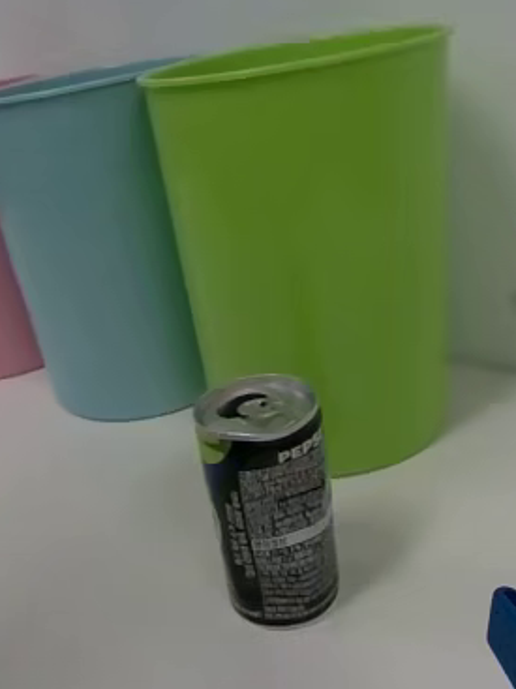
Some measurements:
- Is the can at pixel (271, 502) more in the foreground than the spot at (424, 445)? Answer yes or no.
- yes
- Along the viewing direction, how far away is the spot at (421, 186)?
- approximately 38.2 centimeters
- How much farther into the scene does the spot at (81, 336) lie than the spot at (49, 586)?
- approximately 13.5 centimeters
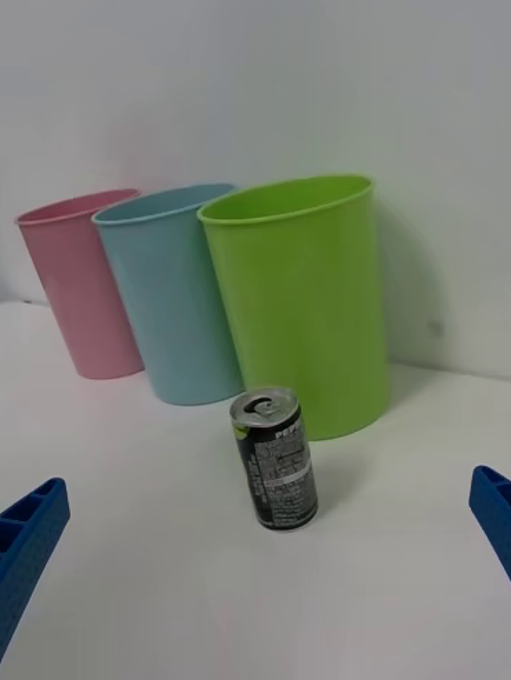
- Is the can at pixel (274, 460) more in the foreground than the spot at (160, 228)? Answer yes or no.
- yes
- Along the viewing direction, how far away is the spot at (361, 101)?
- approximately 51.5 centimeters
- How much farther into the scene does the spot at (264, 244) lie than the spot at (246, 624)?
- approximately 8.6 centimeters
